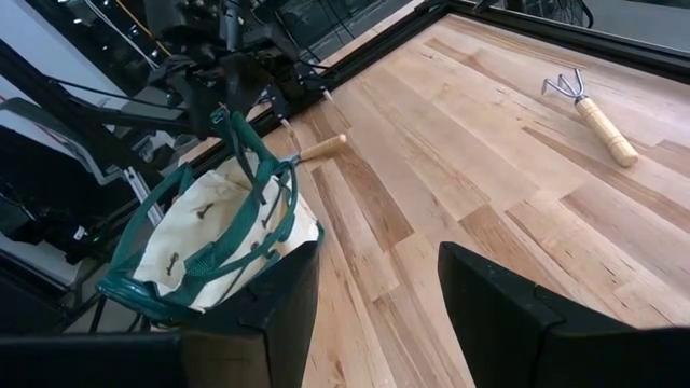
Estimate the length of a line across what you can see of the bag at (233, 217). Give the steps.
True size ≈ 19.1 cm
Edges: (149, 317), (281, 161)
Size in pixels = √((281 − 149)² + (317 − 161)²) = 204 px
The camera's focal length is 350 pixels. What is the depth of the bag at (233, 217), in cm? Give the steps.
Distance from the camera = focal length × true size / size in pixels = 350 × 19.1 / 204 = 32.8 cm
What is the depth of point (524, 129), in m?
0.424
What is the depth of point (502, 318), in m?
0.070
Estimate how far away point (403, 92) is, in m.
0.610
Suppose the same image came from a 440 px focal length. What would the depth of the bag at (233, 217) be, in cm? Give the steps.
Distance from the camera = focal length × true size / size in pixels = 440 × 19.1 / 204 = 41.2 cm
